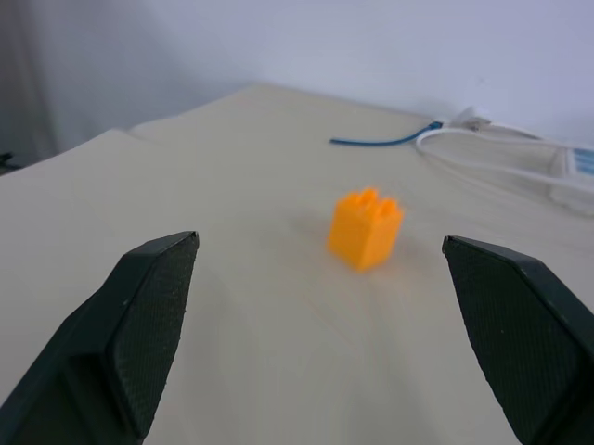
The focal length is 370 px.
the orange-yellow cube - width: 43 millimeters
